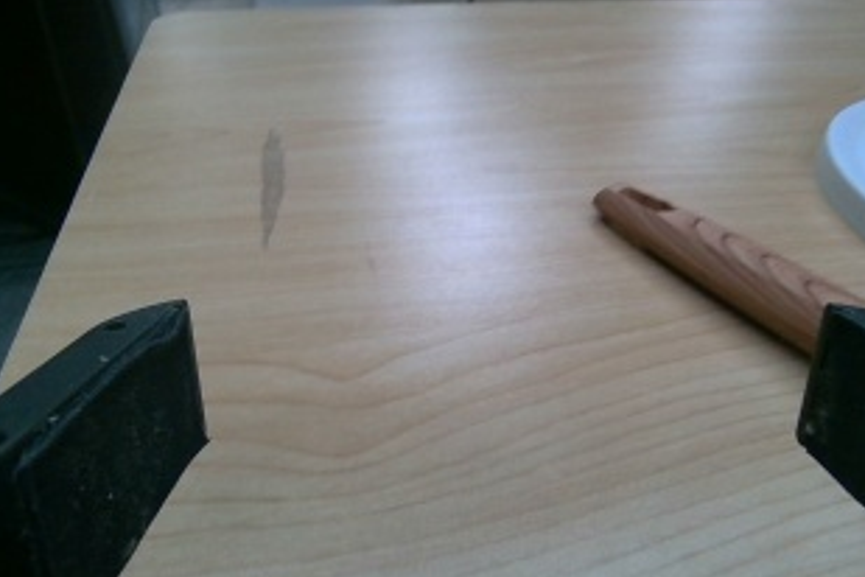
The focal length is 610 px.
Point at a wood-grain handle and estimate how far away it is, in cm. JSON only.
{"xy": [748, 275], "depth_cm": 18.4}
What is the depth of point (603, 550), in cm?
13.1
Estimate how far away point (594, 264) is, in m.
0.21
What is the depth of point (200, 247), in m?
0.21
